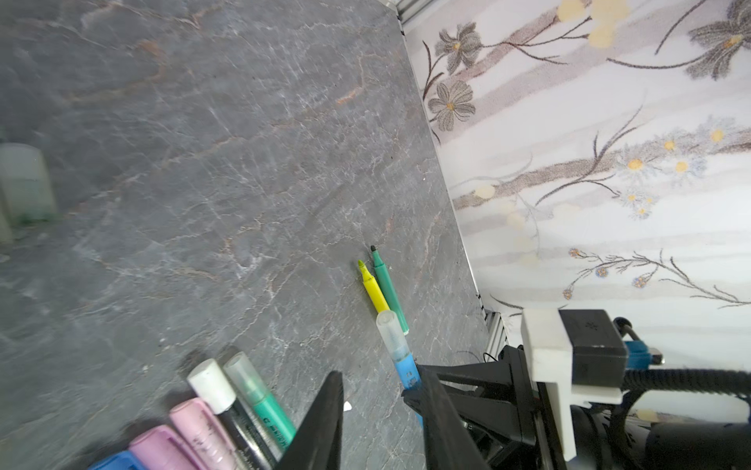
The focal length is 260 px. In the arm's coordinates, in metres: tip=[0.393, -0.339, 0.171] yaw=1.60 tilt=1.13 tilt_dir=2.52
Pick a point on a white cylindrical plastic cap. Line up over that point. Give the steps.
White cylindrical plastic cap: at (209, 384)
Going straight down, the gripper lands at: (209, 360)
Offset right in the image ~ 0.002 m
Offset up in the image ~ -0.014 m
Image right, in the arm's axes = (cos(yaw), sin(yaw)) = (cos(1.60), sin(1.60)) = (-0.029, 1.000)
Image up, in the arm's axes = (-sin(yaw), cos(yaw)) = (-1.000, -0.029)
Move = offset right * image right + offset up * image up = 0.002 * (-0.029, 1.000) + (-0.014) * (-1.000, -0.029) = (0.014, 0.002) m
Goal = tip + move = (0.393, -0.339) + (0.014, 0.002) = (0.407, -0.337) m
Length of the move = sqrt(0.014**2 + 0.002**2) = 0.014 m
Lined up already (within 0.02 m)? 0.014 < 0.02, so yes
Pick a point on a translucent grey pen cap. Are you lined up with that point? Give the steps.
Translucent grey pen cap: at (238, 367)
Going straight down, the gripper lands at: (209, 360)
Offset right in the image ~ 0.020 m
Offset up in the image ~ -0.007 m
Image right, in the arm's axes = (cos(yaw), sin(yaw)) = (cos(1.60), sin(1.60)) = (-0.029, 1.000)
Image up, in the arm's axes = (-sin(yaw), cos(yaw)) = (-1.000, -0.029)
Move = offset right * image right + offset up * image up = 0.020 * (-0.029, 1.000) + (-0.007) * (-1.000, -0.029) = (0.006, 0.020) m
Goal = tip + move = (0.393, -0.339) + (0.006, 0.020) = (0.399, -0.319) m
Length of the move = sqrt(0.006**2 + 0.020**2) = 0.021 m
Lined up (within 0.02 m)? 0.021 >= 0.02, so no
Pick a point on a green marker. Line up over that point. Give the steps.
Green marker: at (381, 271)
Going straight down, the gripper lands at: (209, 360)
Offset right in the image ~ 0.178 m
Offset up in the image ~ 0.083 m
Image right, in the arm's axes = (cos(yaw), sin(yaw)) = (cos(1.60), sin(1.60)) = (-0.029, 1.000)
Image up, in the arm's axes = (-sin(yaw), cos(yaw)) = (-1.000, -0.029)
Move = offset right * image right + offset up * image up = 0.178 * (-0.029, 1.000) + 0.083 * (-1.000, -0.029) = (-0.088, 0.176) m
Goal = tip + move = (0.393, -0.339) + (-0.088, 0.176) = (0.305, -0.163) m
Length of the move = sqrt((-0.088)**2 + 0.176**2) = 0.197 m
Lined up already (within 0.02 m)? 0.197 >= 0.02, so no
